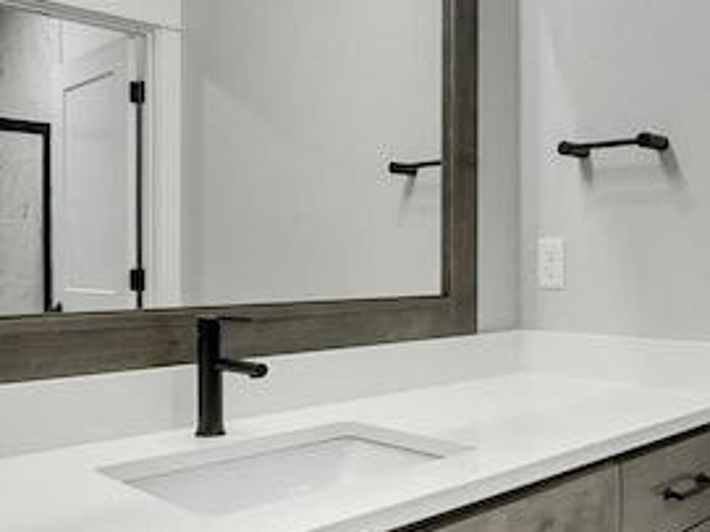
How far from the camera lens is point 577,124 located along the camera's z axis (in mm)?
1837

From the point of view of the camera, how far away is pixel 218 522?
867mm

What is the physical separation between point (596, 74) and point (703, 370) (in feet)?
2.18

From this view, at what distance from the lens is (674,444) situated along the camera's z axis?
4.58 ft

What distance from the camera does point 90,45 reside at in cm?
131

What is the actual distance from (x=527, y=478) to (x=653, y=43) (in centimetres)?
102

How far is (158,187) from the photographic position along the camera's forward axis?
4.56 feet

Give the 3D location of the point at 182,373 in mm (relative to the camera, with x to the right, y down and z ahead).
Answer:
(-266, 170, 1375)

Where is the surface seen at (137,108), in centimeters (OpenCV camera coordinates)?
(-33, -24, 137)

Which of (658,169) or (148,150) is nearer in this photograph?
(148,150)

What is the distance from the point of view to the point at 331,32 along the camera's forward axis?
5.43 ft

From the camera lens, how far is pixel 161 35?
1387 millimetres

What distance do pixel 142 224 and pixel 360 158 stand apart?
0.49 m

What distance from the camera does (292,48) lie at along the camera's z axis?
157 centimetres

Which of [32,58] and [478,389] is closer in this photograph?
[32,58]

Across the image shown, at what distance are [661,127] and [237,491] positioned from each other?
1.08m

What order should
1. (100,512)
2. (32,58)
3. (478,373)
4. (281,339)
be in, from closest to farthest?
(100,512)
(32,58)
(281,339)
(478,373)

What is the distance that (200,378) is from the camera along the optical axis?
4.34 ft

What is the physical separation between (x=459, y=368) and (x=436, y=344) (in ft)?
0.27

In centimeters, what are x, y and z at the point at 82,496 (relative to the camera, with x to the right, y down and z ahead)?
(-30, 26, 100)

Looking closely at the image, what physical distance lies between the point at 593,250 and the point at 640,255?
117 mm

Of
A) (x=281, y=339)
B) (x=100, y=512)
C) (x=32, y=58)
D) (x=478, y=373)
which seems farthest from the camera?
(x=478, y=373)

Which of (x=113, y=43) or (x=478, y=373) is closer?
(x=113, y=43)
